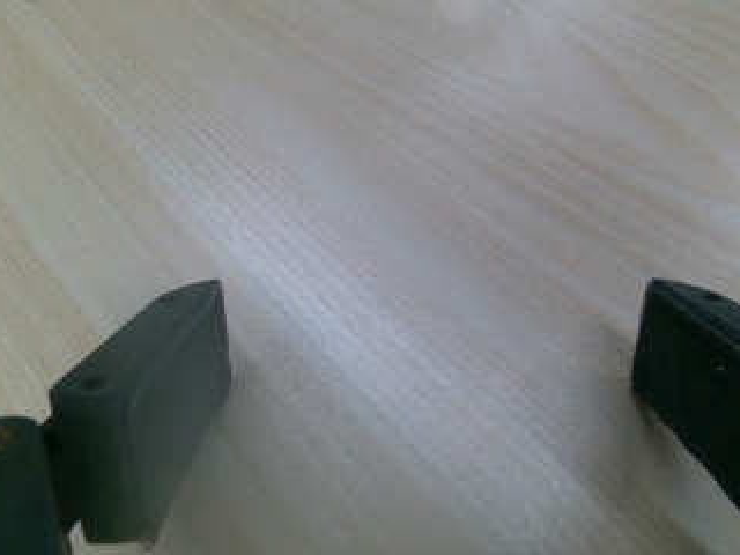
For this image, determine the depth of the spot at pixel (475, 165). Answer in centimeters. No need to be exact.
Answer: About 13 cm
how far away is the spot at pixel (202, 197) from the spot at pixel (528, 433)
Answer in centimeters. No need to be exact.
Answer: About 9 cm
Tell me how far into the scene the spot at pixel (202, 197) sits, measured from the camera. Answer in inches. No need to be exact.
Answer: About 5 in
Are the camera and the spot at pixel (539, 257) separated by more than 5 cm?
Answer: Yes
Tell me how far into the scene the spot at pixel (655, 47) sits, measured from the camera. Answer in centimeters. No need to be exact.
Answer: About 15 cm
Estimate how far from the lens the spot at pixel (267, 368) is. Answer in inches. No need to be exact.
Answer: About 4 in
